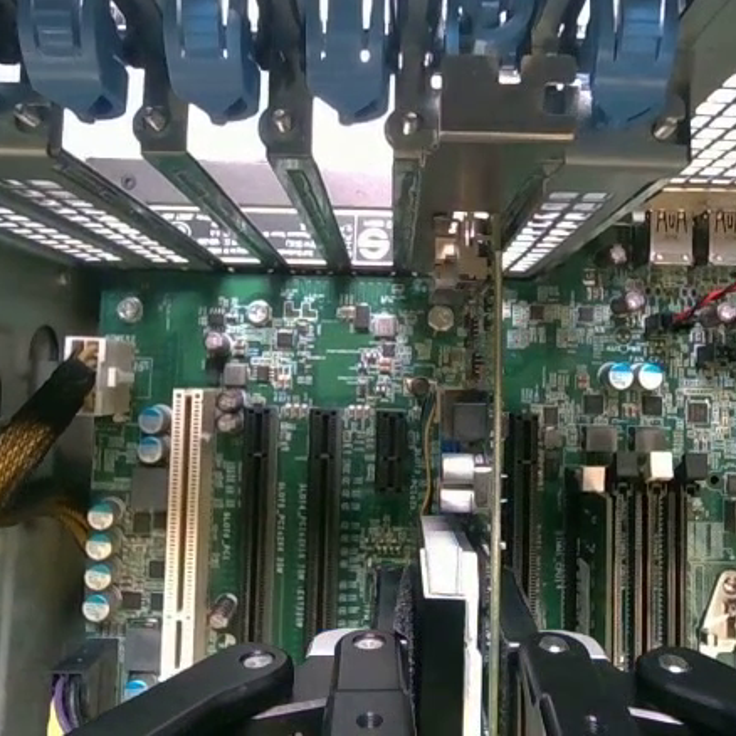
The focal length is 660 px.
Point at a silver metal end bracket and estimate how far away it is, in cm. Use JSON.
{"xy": [461, 182], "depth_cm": 11.9}
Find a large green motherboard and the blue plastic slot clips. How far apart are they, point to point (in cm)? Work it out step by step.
Large green motherboard: at (360, 436), depth ≈ 21.2 cm
Blue plastic slot clips: at (345, 31), depth ≈ 9.1 cm
Difference in the image plane ≈ 7.4 cm
Depth difference = 21.2 - 9.1 = 12.1 cm
Distance = √(difference in the image plane² + depth difference²) = √(7.4² + 12.1²) = 14.2 cm
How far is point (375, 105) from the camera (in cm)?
10.0
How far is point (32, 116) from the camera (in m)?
0.10
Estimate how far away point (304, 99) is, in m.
0.10
